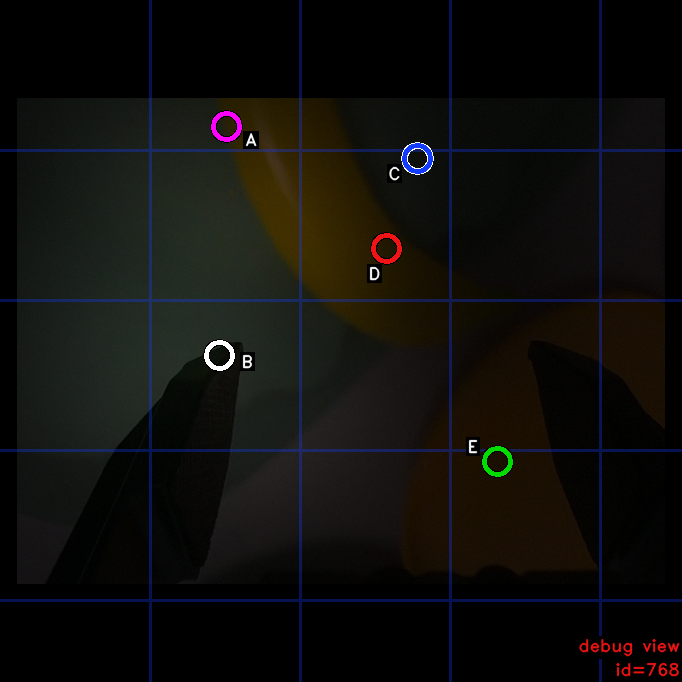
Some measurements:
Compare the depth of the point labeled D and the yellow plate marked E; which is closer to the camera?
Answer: point labeled D
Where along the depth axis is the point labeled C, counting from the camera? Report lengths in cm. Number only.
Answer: 19.1
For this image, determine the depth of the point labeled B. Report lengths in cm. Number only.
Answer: 11.5
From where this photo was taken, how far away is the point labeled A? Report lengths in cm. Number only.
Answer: 16.5
